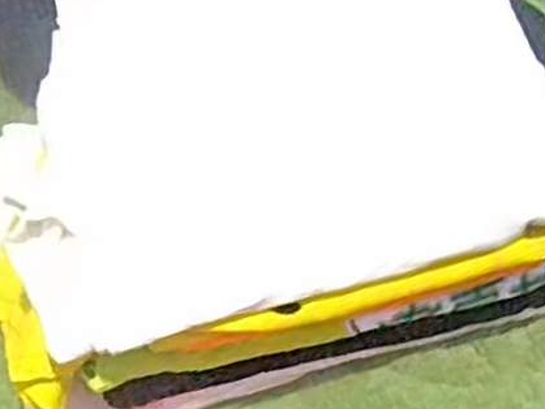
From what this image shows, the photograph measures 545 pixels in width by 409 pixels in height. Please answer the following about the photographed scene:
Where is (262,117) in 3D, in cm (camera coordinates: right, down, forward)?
(-0.5, -4.5, 47.6)

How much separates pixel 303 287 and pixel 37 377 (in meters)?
0.13

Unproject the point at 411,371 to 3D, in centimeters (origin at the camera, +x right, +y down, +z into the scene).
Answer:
(7.4, 8.9, 49.1)

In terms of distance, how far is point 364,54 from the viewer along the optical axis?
50.1cm

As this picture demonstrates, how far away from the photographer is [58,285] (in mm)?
414

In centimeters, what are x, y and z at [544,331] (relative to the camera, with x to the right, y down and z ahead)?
(14.8, 6.9, 50.2)

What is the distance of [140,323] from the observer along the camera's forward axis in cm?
39.9

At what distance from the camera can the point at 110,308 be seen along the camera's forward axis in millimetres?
404

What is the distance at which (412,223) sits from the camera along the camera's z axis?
42.8cm

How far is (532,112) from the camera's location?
451 mm

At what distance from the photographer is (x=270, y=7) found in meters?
0.52

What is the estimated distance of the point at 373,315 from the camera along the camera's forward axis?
44.7 cm

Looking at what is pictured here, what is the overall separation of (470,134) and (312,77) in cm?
9.6

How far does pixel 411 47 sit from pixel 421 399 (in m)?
0.19

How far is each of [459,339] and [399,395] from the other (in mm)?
47

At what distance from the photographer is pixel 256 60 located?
50.7cm
